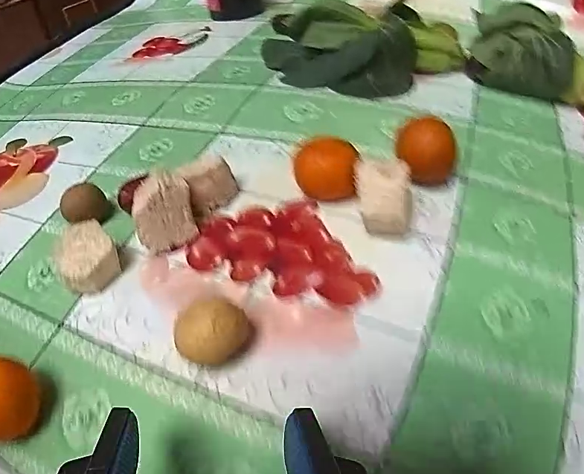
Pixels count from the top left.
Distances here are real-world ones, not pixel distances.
How far would I have to move to get from the point at (127, 463) to the point at (379, 89) in a straight line? around 10.3 inches
How far would I have to move to get from the point at (238, 457) to the point at (343, 426) in a straight line? around 1.4 inches
How far would I have to move to get from the point at (421, 264) to the point at (312, 367) in a straight line? around 2.5 inches
Estimate depth: the point at (379, 89). around 11.2 inches
what is distance of the point at (116, 42) to the camera around 16.9 inches
distance camera the point at (343, 426) around 5.3 inches
Is the point at (127, 463) less than 8 inches away from where the picture was taken? yep
